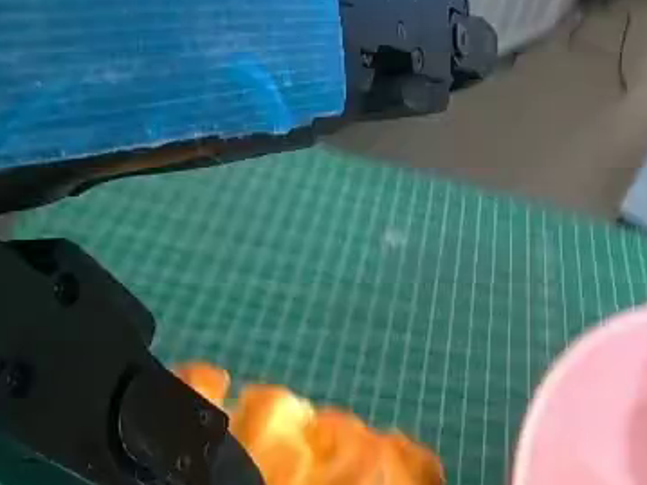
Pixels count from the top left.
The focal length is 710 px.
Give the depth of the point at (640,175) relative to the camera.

approximately 1.166 meters

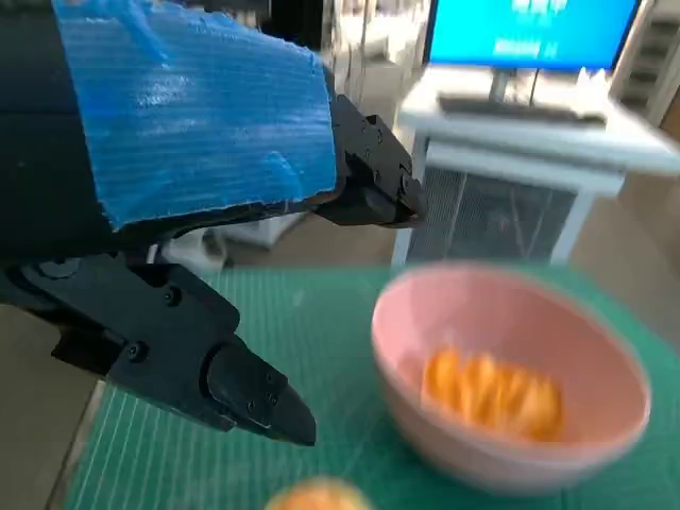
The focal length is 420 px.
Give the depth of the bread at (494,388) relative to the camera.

approximately 0.321 meters

